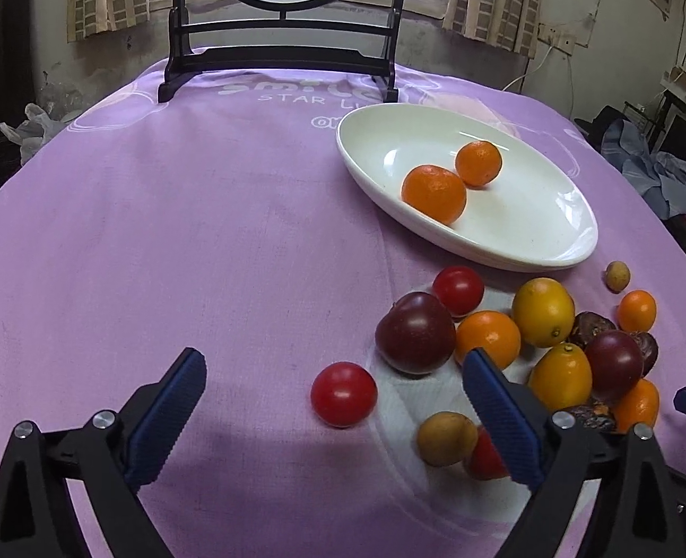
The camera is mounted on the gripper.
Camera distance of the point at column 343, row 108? about 36.6 centimeters
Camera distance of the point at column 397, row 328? about 14.3 centimeters
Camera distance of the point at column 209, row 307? about 16.9 centimeters
